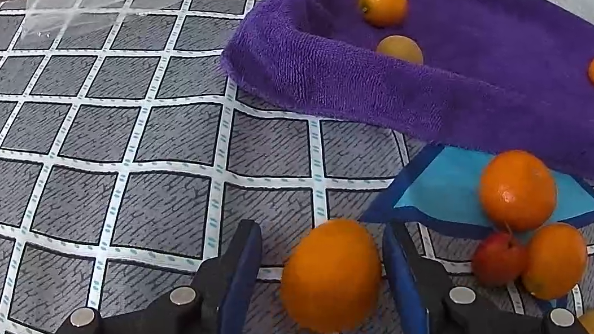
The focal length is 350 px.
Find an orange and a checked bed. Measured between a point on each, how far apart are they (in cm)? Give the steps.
Orange: at (330, 276), depth ≈ 9.3 cm
Checked bed: at (45, 201), depth ≈ 11.1 cm
Gap across the image ≈ 12.0 cm
Depth gap = 11.1 - 9.3 = 1.8 cm
Distance = √(gap across the image² + depth gap²) = √(12.0² + 1.8²) = 12.1 cm
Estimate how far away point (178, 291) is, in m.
0.07
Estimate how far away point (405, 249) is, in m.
0.10
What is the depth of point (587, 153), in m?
0.16
